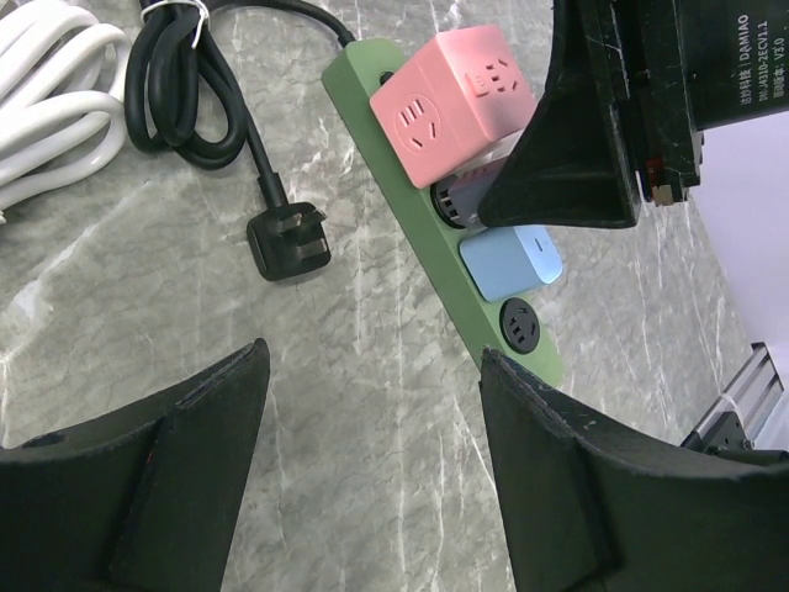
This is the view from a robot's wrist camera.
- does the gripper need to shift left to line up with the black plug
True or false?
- True.
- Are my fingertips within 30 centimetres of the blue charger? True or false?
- True.
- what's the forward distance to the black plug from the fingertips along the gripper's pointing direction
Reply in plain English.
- Still 9.2 centimetres.
